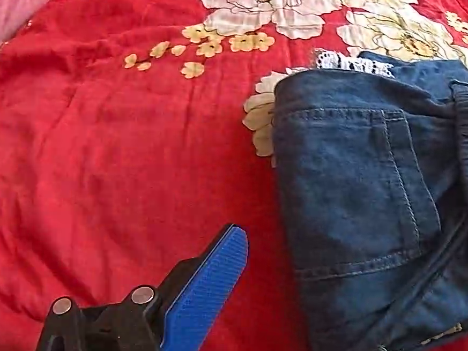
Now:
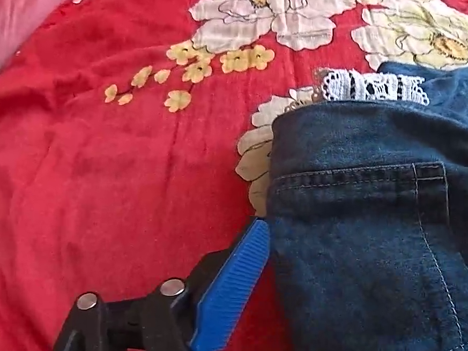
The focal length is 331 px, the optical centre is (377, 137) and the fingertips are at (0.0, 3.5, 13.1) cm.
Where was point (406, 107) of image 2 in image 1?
[378, 75]
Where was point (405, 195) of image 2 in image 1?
[377, 128]
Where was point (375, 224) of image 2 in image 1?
[355, 150]
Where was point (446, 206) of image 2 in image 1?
[409, 137]
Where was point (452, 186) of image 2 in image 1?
[411, 124]
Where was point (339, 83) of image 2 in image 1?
[329, 60]
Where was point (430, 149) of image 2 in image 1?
[394, 103]
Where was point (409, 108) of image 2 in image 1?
[380, 76]
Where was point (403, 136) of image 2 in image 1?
[375, 93]
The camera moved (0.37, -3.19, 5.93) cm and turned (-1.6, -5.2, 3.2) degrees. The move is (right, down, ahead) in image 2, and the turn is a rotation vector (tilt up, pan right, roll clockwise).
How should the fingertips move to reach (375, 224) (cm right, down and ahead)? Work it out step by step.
Same point in image 1: (355, 150)
Lens distortion: small
Without the rotation = (355, 150) rotated by (1.6, 5.2, -3.2) degrees = (386, 141)
Parallax in y = 141 - 224 = -83 px
Pixels from centre = 141 - 137 = 4 px
Depth = (focal length · move down - pixels from centre · move ahead) / parallax = (331 · (-3.19) - 4 · 5.93) / (-83) = (-1055.89 - 23.72) / (-83) = -1079.61 / (-83) = 13.0 cm
Right of the camera = (x - centre x) · depth / focal length = (375 - 377) · 13.0 / 331 = -0.1 cm
Down from the camera = (y - centre y) · depth / focal length = (224 - 137) · 13.0 / 331 = 3.4 cm
Offset = (right, down, depth) - fingertips = (-0.1, 3.4, 13.0) - (0.0, 3.5, 13.1) = (-0.1, -0.1, -0.1) cm
Between the fingers? yes
